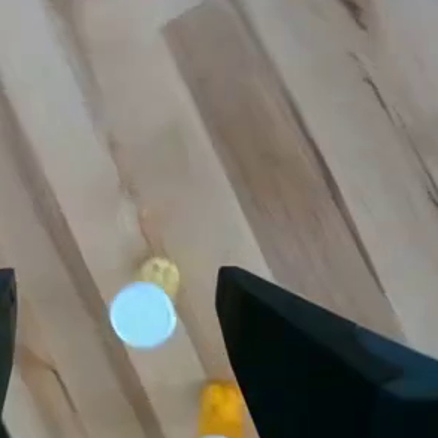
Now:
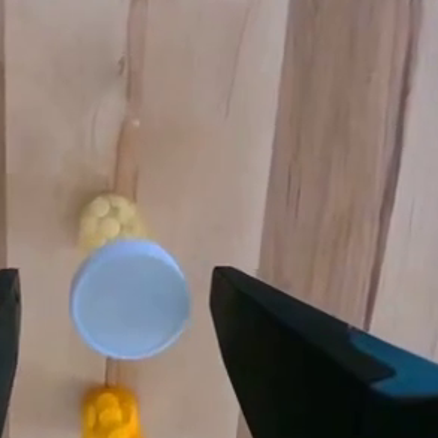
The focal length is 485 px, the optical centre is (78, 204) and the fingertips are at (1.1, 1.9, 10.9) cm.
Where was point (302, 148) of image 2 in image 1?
[255, 188]
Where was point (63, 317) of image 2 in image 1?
[161, 344]
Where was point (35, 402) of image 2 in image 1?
[172, 409]
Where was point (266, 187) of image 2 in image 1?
[245, 219]
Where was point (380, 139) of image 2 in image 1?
[310, 171]
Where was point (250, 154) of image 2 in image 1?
[222, 203]
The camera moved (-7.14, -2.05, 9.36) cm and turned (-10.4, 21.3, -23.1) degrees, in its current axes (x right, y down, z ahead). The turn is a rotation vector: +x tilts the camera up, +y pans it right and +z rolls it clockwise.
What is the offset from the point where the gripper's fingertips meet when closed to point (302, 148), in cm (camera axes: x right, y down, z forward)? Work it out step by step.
In image 1: (255, 188)
Lens distortion: small
Without the rotation = (255, 188) rotated by (10.4, -21.3, 23.1) degrees = (82, 136)
Disparity in x = 82 - 302 = -220 px
Pixels from centre = 82 - 78 = 4 px
Depth = (focal length × move right - pixels from centre × move ahead) / disparity = (485 × (-7.14) - 4 × 9.36) / (-220) = (-3462.9 - 37.44) / (-220) = -3500.34 / (-220) = 15.9 cm
Right of the camera = (x - centre x) × depth / focal length = (302 - 78) × 15.9 / 485 = 7.3 cm
Down from the camera = (y - centre y) × depth / focal length = (148 - 204) × 15.9 / 485 = -1.8 cm
From the fingertips = (right, down, depth) - fingertips = (7.3, -1.8, 15.9) - (1.1, 1.9, 10.9) = (6.2, -3.7, 5.0) cm
Between the fingers? no
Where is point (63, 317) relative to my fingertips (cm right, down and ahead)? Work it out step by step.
In image 1: (161, 344)
Lens distortion: small
Without the rotation = (161, 344) rotated by (10.4, -21.3, 23.1) degrees = (-61, 241)
Disparity in x = -61 - 63 = -124 px
Pixels from centre = -61 - 78 = -139 px
Depth = (focal length × move right - pixels from centre × move ahead) / disparity = (485 × (-7.14) - (-139) × 9.36) / (-124) = (-3462.9 - (-1301.04)) / (-124) = -2161.86 / (-124) = 17.4 cm
Right of the camera = (x - centre x) × depth / focal length = (63 - 78) × 17.4 / 485 = -0.5 cm
Down from the camera = (y - centre y) × depth / focal length = (317 - 204) × 17.4 / 485 = 4.1 cm
From the fingertips = (right, down, depth) - fingertips = (-0.5, 4.1, 17.4) - (1.1, 1.9, 10.9) = (-1.6, 2.2, 6.5) cm
Between the fingers? no
